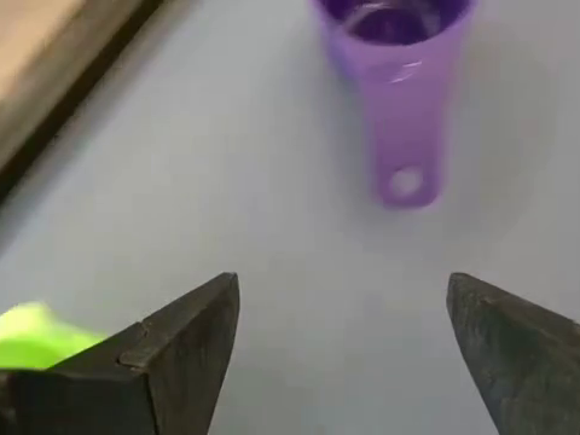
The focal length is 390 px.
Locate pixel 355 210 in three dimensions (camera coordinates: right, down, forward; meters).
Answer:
(0.034, -0.003, 0.198)

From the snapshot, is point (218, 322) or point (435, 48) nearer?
point (218, 322)

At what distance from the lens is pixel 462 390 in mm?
170

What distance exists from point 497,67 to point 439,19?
4.0 centimetres

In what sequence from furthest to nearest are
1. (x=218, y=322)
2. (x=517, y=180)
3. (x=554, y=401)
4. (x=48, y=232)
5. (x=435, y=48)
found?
(x=48, y=232) → (x=517, y=180) → (x=435, y=48) → (x=218, y=322) → (x=554, y=401)

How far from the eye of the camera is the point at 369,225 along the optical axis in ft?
0.640

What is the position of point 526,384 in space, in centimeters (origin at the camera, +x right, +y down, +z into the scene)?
(4.5, 3.2, 7.1)

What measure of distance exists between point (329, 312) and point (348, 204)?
0.179ft

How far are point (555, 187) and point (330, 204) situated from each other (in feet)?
0.361

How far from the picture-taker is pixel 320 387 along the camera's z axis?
0.594 ft

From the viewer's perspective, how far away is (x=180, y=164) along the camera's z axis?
22.2cm

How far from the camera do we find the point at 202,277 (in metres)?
0.204

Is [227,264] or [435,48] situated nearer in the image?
[435,48]

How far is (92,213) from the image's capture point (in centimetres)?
22.4

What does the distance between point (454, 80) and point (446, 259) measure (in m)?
0.097

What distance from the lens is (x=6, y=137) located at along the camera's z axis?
0.229m

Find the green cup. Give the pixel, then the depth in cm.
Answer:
(22, 335), 15.4 cm

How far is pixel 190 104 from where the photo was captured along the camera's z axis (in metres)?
0.230
